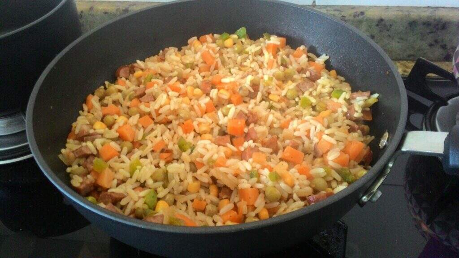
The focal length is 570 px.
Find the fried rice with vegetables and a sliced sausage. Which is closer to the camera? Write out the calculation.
Fried rice with vegetables: pixel (220, 132), depth ≈ 40.6 cm
Sliced sausage: pixel (110, 197), depth ≈ 35.6 cm
Comparison: 35.6 < 40.6
Closer to the camera: sliced sausage
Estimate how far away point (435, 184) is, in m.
0.392
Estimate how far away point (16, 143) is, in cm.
41.8
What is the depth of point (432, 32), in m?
0.482
